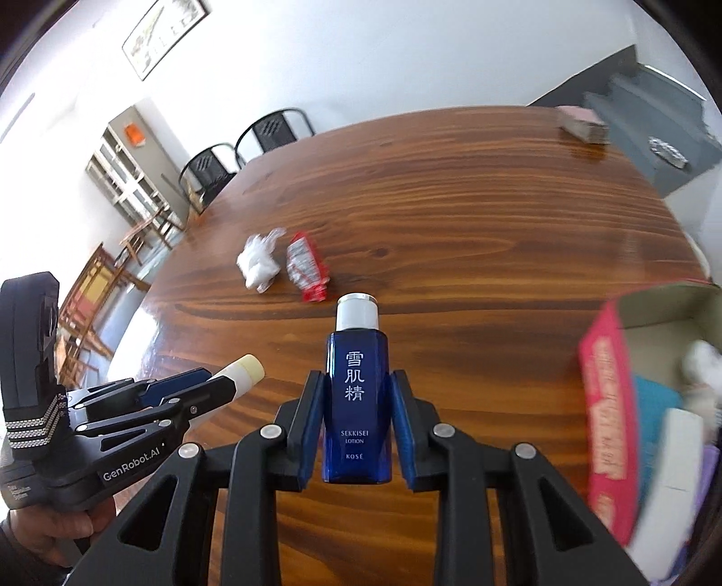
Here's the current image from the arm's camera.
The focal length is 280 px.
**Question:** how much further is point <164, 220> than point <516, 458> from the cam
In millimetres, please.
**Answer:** 2496 mm

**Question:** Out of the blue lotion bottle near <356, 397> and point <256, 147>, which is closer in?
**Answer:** the blue lotion bottle near <356, 397>

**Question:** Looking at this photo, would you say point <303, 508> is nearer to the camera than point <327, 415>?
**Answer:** no

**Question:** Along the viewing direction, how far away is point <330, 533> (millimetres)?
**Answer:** 150 mm

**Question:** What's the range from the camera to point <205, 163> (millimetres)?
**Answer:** 1850 mm

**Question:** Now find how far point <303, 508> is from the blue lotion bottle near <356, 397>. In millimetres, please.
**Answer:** 135 mm

